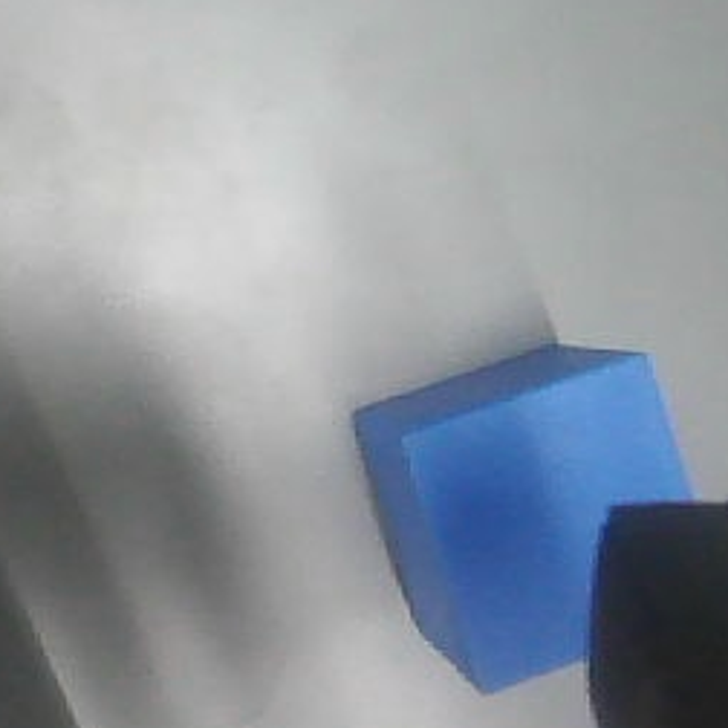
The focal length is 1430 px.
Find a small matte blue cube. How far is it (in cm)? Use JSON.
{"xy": [501, 466], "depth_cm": 19.2}
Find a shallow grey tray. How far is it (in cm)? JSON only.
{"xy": [223, 33], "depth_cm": 21.9}
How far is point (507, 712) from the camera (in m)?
0.221
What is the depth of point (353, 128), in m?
0.222
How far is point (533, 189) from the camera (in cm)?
22.6
